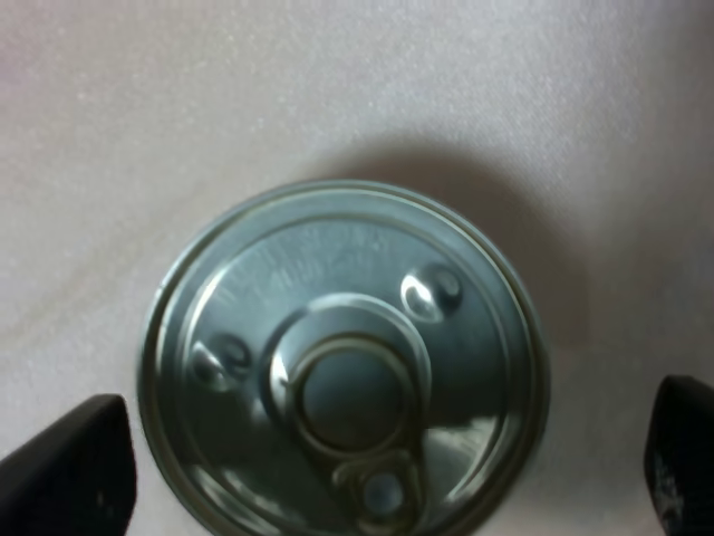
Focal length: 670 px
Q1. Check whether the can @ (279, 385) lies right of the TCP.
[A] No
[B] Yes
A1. [A]

